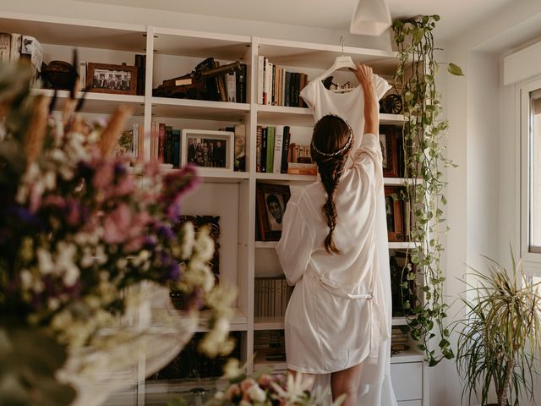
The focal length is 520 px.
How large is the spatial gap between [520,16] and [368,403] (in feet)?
7.43

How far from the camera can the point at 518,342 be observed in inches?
104

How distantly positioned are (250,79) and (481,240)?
71.4 inches

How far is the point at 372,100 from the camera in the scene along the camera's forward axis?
282 centimetres

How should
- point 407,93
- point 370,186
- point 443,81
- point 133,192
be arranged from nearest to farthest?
point 133,192 → point 370,186 → point 407,93 → point 443,81

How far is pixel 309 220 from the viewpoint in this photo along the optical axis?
7.70 feet

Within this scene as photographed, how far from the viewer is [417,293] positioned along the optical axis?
10.2ft

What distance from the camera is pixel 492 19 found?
10.3ft

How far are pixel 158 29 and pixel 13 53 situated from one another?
0.73 m

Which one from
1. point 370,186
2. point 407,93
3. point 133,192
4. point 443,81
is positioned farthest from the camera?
point 443,81

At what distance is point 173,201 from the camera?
64 centimetres

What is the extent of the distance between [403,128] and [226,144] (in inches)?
40.2

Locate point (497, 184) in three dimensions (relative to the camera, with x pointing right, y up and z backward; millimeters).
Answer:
(1494, 120, -3434)

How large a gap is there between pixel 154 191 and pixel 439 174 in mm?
2599

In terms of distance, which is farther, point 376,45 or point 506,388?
point 376,45

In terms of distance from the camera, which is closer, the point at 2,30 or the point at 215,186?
the point at 2,30

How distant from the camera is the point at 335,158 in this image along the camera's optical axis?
228 cm

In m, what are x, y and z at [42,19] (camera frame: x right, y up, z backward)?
(-1.15, 0.92, -2.62)

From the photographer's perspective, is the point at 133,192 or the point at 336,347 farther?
the point at 336,347

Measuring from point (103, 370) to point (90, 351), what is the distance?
28mm

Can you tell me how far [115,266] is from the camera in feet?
2.02

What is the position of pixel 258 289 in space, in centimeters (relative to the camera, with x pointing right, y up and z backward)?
(-7, -51, -308)

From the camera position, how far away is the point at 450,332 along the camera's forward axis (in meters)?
3.32
